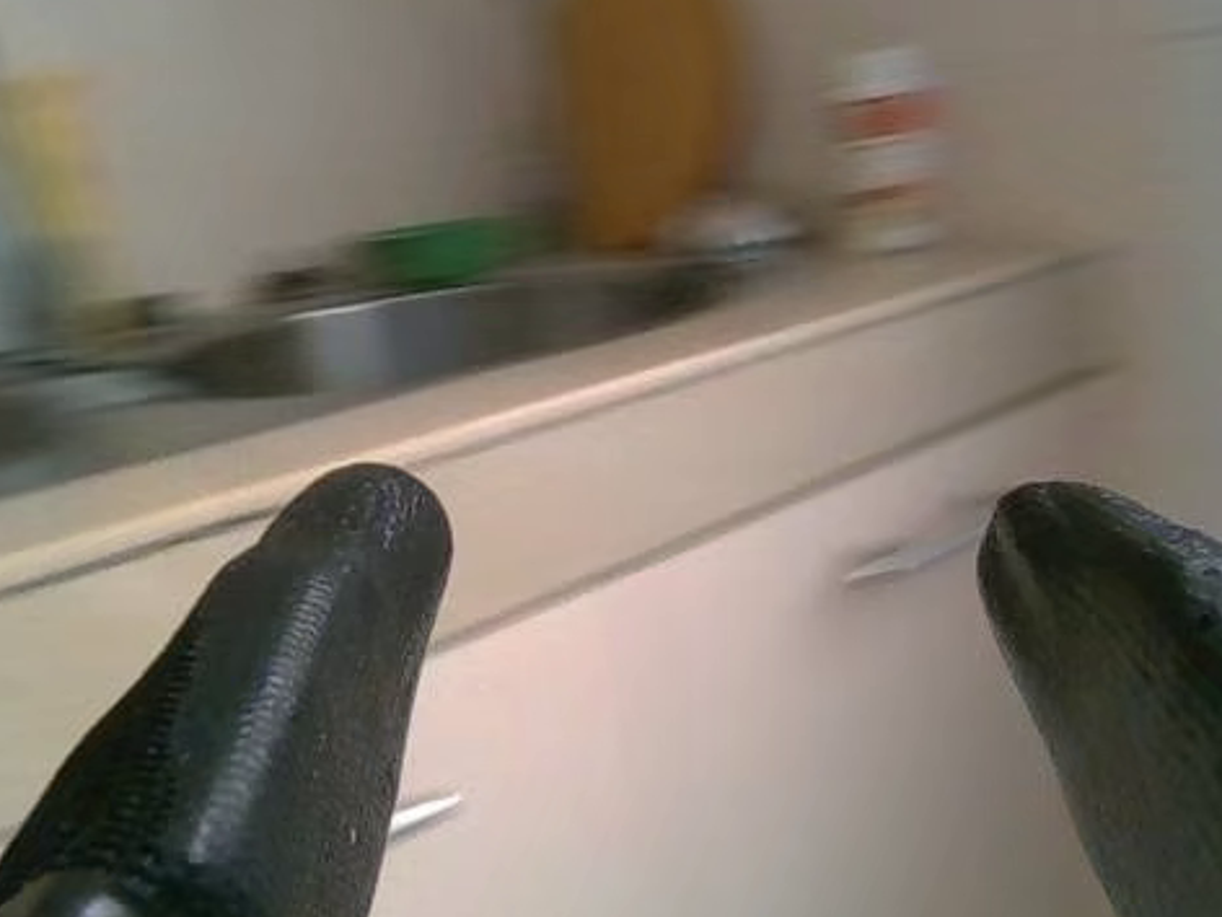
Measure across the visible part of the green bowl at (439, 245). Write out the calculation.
Actual span ≈ 5.5 cm
Endpoints: (437, 223), (445, 287)
Span in the image = √((445 − 437)² + (287 − 223)²) = 64 px
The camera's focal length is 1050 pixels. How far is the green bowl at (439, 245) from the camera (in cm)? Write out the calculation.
Depth = focal length × actual span ÷ span in the image = 1050 × 5.5 ÷ 64 = 90.2 cm
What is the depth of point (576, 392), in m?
0.442
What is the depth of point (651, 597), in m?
0.483
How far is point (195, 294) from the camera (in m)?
0.894
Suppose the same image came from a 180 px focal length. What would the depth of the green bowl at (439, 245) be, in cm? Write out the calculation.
Depth = focal length × actual span ÷ span in the image = 180 × 5.5 ÷ 64 = 15.5 cm
